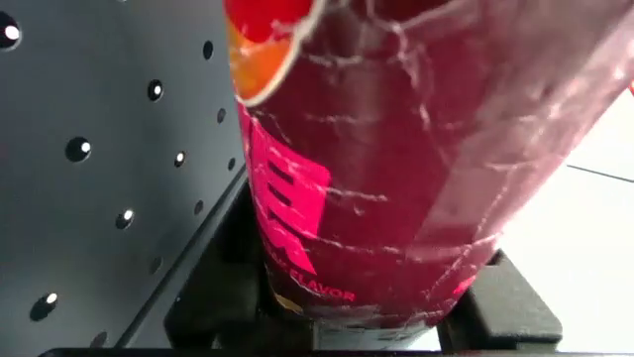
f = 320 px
- What distance separates pixel [630, 160] from the camera? (Unit: inches) Digits only.
= 9.9
- Find the distance between pixel [625, 251] and the camera. (Unit: inches) Digits only.
= 7.5
- Looking at this photo, what's the depth of pixel [627, 205]? (Unit: inches) Digits only.
= 8.6
- how far pixel [627, 205] from pixel [625, 251]
(Unit: inches) Digits only.
= 1.9
